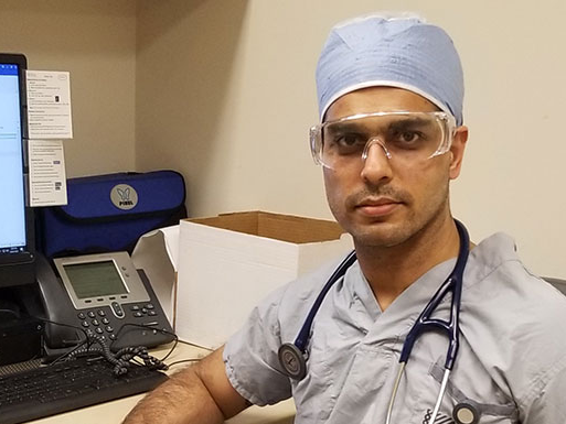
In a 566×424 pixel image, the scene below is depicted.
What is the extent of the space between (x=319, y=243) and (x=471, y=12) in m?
0.52

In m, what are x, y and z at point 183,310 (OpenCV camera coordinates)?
(-0.21, 0.21, 1.76)

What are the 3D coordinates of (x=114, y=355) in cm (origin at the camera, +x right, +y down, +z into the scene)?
(-32, 27, 157)

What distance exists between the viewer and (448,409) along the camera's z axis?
107 centimetres

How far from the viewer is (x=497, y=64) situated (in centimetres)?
152

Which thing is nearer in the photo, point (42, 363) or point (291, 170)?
point (42, 363)

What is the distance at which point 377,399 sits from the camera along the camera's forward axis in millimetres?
1132

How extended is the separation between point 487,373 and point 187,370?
589 mm

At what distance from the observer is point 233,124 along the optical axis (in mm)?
2013

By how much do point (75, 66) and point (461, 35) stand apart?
997 millimetres

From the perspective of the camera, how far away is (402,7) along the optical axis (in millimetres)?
1648

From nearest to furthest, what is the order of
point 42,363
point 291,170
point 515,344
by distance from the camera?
point 515,344 < point 42,363 < point 291,170

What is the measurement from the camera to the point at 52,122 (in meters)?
1.68

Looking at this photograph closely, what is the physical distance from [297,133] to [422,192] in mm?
757

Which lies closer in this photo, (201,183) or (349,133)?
(349,133)

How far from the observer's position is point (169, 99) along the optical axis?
2160mm

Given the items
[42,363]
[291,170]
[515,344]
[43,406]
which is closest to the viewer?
[515,344]

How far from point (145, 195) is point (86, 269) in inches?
11.2

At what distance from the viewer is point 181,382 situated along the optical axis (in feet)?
4.64

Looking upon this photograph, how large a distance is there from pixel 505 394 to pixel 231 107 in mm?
1158

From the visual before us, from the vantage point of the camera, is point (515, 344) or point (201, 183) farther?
point (201, 183)

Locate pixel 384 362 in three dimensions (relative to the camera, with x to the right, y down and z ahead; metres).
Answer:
(0.14, 0.21, 1.14)

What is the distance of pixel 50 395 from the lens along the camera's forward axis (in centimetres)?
137
